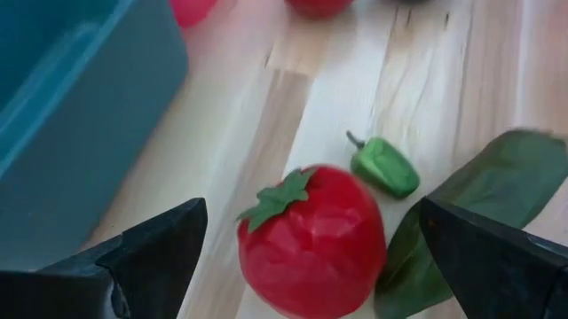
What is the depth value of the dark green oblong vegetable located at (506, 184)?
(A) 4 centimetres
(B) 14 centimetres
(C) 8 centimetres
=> B
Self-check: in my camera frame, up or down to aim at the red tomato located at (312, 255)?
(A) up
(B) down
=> B
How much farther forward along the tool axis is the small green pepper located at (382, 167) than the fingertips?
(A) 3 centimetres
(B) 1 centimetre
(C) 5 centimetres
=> C
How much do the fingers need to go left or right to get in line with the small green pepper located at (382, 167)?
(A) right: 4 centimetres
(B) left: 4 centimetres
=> A
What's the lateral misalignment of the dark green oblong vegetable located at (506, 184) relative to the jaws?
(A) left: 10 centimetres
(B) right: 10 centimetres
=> B
